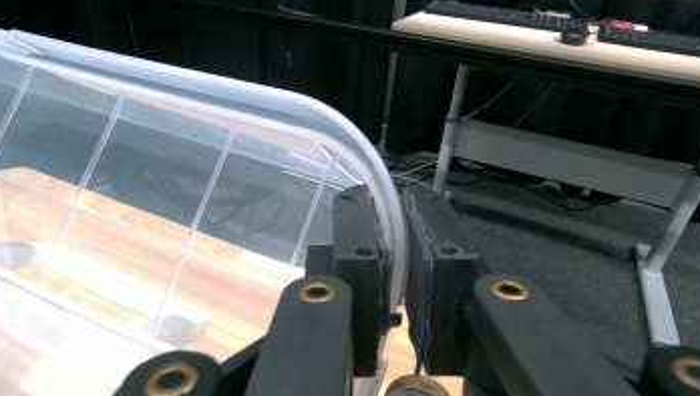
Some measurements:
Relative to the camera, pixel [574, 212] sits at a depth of 1.79 metres.
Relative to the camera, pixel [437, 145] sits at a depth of 2.00 metres.
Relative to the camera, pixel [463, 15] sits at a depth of 1.18 metres.
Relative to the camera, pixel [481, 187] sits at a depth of 1.90 metres.
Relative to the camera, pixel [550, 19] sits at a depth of 1.19 metres.
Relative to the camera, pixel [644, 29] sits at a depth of 1.14 metres.
